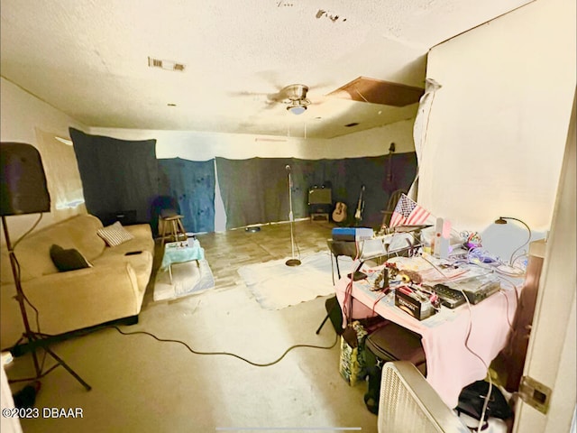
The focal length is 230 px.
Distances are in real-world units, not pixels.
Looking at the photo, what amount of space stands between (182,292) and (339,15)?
8.45ft

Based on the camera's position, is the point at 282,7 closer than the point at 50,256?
Yes

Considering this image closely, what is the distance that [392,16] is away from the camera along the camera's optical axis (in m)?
1.23

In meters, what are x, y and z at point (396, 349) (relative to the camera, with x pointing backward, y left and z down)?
(-1.06, -0.50, 0.61)

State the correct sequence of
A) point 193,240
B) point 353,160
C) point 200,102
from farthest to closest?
point 353,160 > point 193,240 > point 200,102

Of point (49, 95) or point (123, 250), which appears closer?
point (49, 95)

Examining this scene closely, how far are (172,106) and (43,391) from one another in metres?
2.68

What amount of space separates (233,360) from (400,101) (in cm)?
314

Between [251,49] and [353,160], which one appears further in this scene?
[353,160]

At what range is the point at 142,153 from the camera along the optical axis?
3.95m

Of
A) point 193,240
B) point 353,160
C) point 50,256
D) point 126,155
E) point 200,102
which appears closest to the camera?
point 50,256

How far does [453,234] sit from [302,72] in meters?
1.68

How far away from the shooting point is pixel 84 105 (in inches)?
80.0

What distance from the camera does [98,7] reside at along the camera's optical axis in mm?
1069

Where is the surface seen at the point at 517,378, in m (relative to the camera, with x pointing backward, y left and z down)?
(-1.10, -1.10, 0.78)

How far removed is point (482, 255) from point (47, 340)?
2.70 meters

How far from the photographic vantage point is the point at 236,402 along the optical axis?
1.24 m

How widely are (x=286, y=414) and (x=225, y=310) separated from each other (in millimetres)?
1064

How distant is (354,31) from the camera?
1355mm

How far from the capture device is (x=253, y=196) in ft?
16.2

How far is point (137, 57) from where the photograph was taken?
154 cm

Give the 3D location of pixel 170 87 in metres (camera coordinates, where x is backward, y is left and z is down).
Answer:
(-2.12, 1.09, -1.19)

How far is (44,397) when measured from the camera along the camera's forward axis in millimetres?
1219
